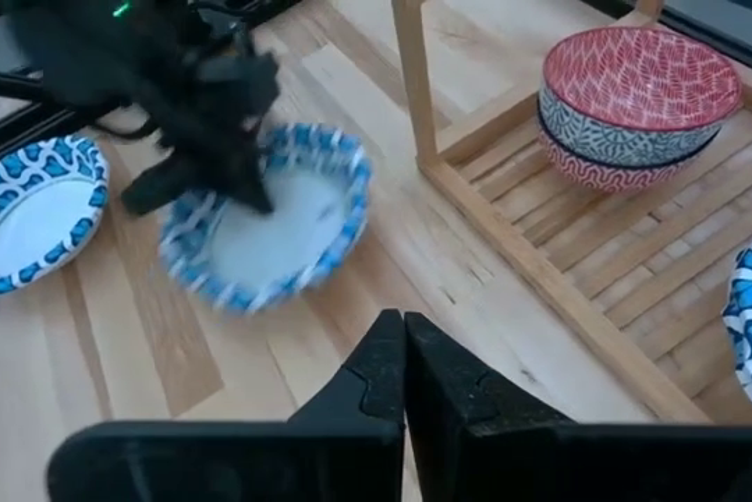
If the gripper stays put, must the dark patterned bowl at (620,140) move to the right to align with it?
Answer: No.
Seen in this image, does the red bowl at (641,75) lie left or right of the gripper?
Answer: Right.
